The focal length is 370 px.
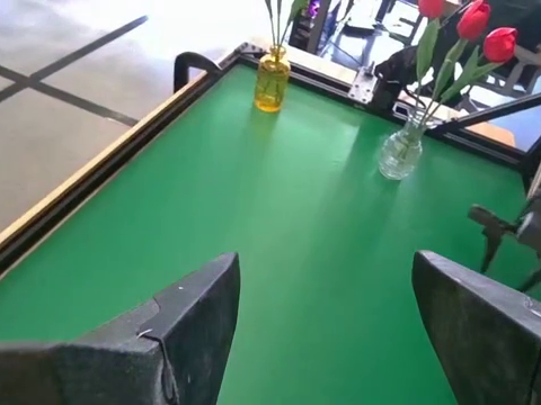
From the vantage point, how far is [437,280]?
0.086 m

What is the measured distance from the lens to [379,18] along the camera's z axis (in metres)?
2.968

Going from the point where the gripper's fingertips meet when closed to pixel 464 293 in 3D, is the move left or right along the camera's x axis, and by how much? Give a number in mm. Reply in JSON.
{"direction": "right", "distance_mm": 25}

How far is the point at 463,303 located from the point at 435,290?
12 mm

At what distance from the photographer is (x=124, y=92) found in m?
2.134

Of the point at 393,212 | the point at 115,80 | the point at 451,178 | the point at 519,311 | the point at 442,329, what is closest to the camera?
the point at 519,311

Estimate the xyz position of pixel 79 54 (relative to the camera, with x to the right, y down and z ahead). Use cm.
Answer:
(-116.6, -90.8, 230.7)

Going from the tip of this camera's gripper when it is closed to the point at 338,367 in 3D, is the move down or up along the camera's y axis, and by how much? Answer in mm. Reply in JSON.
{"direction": "down", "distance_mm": 180}

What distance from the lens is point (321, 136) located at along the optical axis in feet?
2.474

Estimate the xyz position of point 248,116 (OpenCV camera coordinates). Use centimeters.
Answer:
(-4.4, -17.7, 75.6)

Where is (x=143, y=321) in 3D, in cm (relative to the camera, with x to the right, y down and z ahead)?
(-2.2, 2.1, 6.5)

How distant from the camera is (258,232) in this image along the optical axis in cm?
55.9

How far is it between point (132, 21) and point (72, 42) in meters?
0.516

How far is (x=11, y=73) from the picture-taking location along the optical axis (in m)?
2.064

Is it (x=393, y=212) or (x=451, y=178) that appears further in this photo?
(x=451, y=178)

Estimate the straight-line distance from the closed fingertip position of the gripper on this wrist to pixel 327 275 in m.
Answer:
0.431

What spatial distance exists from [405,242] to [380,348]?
0.658 ft

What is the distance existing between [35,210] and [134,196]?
12.6 cm

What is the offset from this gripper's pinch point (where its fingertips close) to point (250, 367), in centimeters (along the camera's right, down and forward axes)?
(-3.9, 17.0, 31.2)

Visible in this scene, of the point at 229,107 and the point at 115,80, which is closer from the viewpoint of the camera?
the point at 229,107

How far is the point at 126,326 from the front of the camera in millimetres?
64

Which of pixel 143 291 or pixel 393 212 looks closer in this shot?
pixel 143 291

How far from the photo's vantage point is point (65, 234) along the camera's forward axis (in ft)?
1.639

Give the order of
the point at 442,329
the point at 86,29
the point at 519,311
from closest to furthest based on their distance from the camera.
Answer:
the point at 519,311, the point at 442,329, the point at 86,29

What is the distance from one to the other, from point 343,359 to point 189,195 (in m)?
0.330

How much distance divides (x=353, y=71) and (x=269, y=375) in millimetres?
823

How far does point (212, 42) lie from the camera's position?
2715 mm
